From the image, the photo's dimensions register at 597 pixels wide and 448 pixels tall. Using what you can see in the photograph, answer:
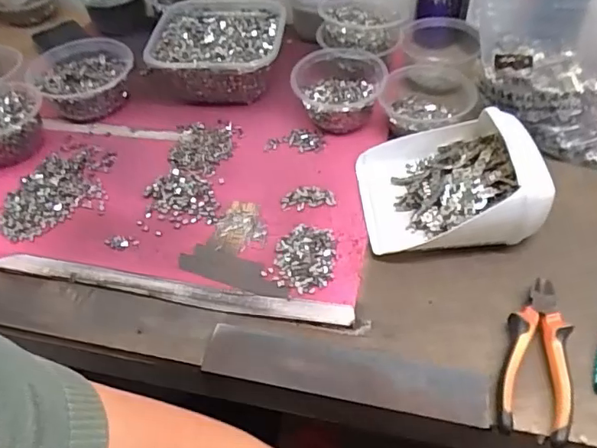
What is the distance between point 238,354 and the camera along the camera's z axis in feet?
1.612

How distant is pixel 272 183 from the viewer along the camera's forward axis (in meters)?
0.626

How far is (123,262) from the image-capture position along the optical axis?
1.834 ft

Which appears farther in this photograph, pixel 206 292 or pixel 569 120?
pixel 569 120

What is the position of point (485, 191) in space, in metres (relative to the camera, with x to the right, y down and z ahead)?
(0.190, -0.033, 0.551)

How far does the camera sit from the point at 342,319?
50.1 centimetres

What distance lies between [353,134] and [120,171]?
28.6cm

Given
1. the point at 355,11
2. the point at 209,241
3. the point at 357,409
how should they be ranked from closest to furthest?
the point at 357,409, the point at 209,241, the point at 355,11

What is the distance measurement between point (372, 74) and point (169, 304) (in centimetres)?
38.8

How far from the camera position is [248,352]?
0.491 metres

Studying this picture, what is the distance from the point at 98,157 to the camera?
66.6cm

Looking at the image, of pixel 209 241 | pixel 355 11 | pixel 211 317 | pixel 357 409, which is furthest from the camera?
pixel 355 11

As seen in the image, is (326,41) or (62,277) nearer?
(62,277)

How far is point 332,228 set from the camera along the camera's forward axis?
1.880ft

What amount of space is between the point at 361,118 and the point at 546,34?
0.228 metres

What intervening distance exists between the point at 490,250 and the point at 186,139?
0.386 m

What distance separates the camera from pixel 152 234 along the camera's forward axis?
581mm

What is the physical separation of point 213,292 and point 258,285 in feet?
0.147

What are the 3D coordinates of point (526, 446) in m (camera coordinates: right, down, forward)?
(0.189, 0.184, 0.447)

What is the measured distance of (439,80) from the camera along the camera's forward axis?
0.712m

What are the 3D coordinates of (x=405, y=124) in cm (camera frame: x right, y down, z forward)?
(12.9, -12.0, 65.1)

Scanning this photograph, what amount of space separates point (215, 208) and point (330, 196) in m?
0.128

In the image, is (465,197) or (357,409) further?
(465,197)
